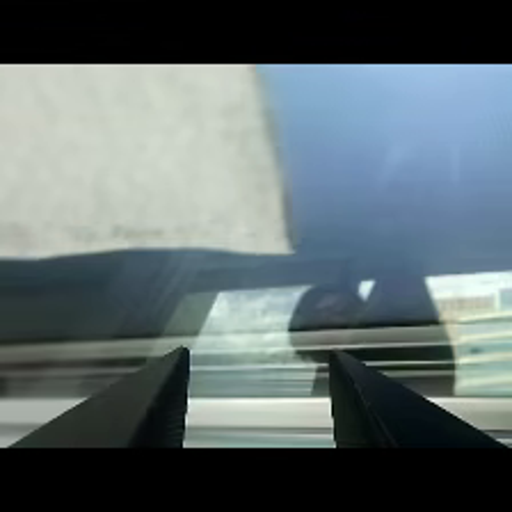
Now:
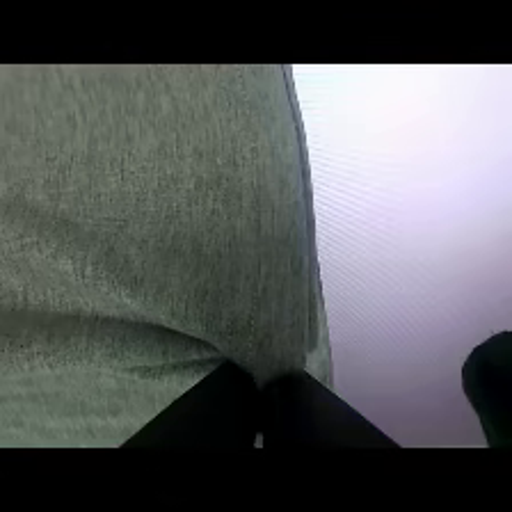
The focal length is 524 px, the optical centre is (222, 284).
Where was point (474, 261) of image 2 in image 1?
out of view
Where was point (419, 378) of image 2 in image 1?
out of view
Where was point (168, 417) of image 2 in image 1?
on the gripper
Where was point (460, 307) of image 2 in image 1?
out of view
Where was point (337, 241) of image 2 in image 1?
out of view
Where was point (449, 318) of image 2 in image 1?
out of view
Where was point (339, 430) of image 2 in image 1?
on the gripper
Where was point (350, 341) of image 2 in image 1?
out of view
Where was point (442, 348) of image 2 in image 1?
out of view
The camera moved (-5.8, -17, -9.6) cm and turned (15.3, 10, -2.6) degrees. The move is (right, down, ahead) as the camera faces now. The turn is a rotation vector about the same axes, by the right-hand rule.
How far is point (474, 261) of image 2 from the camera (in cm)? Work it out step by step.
Same point in image 1: out of view, so can't triangulate
Depth: about 21.3 cm
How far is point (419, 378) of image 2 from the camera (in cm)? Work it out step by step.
Same point in image 1: out of view, so can't triangulate
Depth: about 23.7 cm
